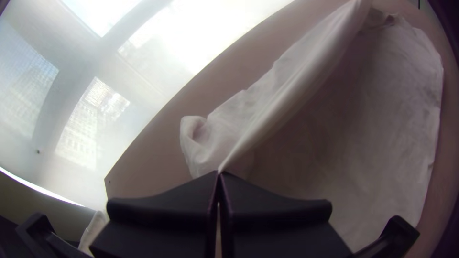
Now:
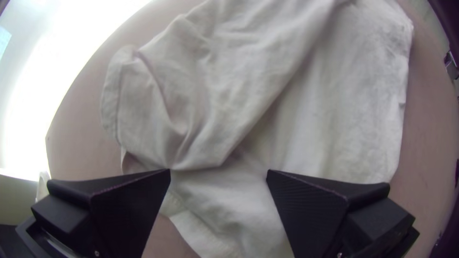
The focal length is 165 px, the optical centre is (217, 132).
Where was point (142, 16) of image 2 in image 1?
[210, 82]
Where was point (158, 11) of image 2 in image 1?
[228, 80]
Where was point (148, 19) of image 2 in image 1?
[219, 89]
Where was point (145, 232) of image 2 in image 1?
on the gripper
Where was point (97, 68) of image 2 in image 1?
[171, 132]
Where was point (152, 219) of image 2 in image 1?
on the gripper
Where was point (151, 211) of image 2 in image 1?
on the gripper
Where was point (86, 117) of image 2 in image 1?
[165, 181]
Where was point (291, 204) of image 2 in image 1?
on the gripper
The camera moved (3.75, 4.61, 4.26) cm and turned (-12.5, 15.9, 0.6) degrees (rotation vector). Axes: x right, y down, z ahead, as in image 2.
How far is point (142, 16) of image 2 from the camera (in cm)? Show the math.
In image 1: (210, 82)
Lens distortion: too large to triangulate
Depth by eye ~ 20.2 cm
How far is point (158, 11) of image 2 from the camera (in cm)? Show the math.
In image 1: (228, 80)
Lens distortion: too large to triangulate
Depth by eye ~ 19.4 cm
